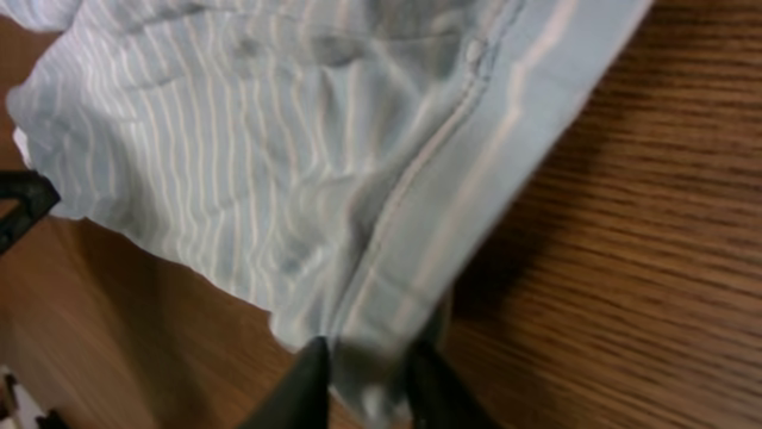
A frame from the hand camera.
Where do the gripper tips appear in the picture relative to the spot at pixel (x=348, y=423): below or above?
The gripper tips appear above the spot at pixel (x=348, y=423) in the picture.
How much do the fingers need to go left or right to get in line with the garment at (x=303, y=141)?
2 cm to the left, approximately.
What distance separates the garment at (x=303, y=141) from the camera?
11 cm.
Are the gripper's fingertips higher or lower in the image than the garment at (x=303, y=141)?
In the image, the gripper's fingertips appear lower than the garment at (x=303, y=141).
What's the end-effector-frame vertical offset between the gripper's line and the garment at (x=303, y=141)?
Should be 4 cm up.
